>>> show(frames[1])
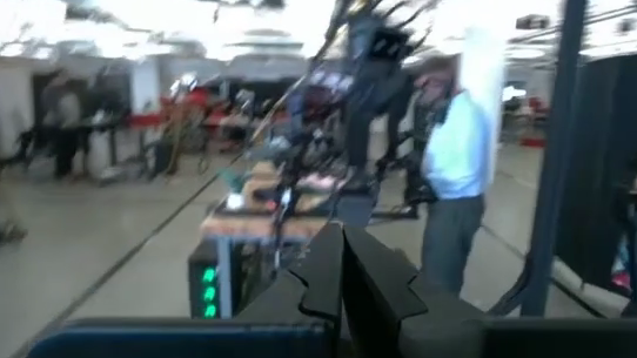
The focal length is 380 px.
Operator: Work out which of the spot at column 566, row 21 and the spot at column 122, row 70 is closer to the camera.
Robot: the spot at column 566, row 21
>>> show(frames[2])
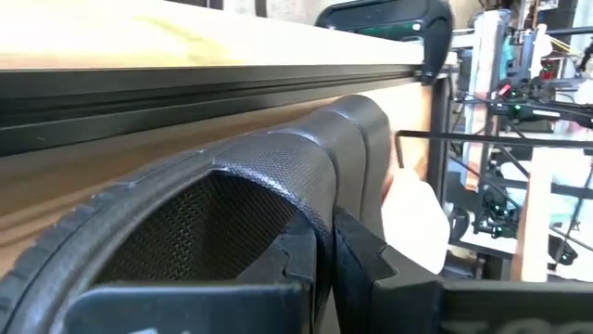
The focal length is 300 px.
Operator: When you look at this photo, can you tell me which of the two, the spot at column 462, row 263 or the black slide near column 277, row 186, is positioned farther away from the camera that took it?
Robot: the spot at column 462, row 263
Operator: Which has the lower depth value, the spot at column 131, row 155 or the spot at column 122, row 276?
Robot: the spot at column 122, row 276
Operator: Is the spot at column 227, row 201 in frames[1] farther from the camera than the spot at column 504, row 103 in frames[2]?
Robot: yes
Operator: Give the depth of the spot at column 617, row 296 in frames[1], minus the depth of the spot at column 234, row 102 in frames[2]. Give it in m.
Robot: 2.8m
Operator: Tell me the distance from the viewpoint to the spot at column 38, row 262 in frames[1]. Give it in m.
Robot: 3.3m
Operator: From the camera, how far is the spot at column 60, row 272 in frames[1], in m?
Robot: 3.2m
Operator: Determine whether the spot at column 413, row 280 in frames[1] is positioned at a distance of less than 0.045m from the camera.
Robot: no
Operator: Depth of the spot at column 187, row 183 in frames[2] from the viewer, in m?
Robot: 0.1m
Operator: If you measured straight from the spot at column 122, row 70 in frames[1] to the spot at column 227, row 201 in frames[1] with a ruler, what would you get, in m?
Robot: 4.0m
